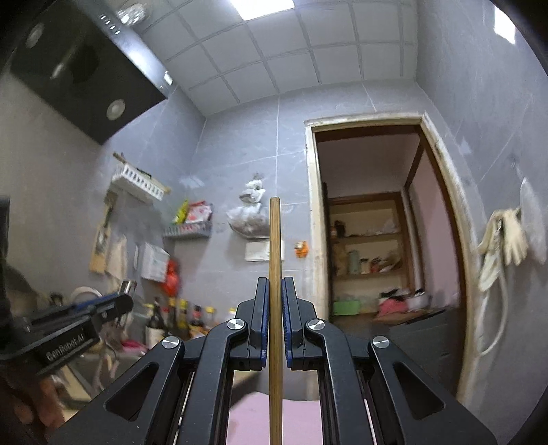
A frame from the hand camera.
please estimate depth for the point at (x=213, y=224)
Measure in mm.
roughly 1056 millimetres
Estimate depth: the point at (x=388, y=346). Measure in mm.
roughly 61 millimetres
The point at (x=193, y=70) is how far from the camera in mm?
roughly 1021 millimetres
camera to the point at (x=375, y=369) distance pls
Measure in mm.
roughly 55 millimetres
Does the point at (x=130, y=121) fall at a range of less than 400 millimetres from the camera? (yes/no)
no
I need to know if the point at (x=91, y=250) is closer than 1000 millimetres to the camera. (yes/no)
yes
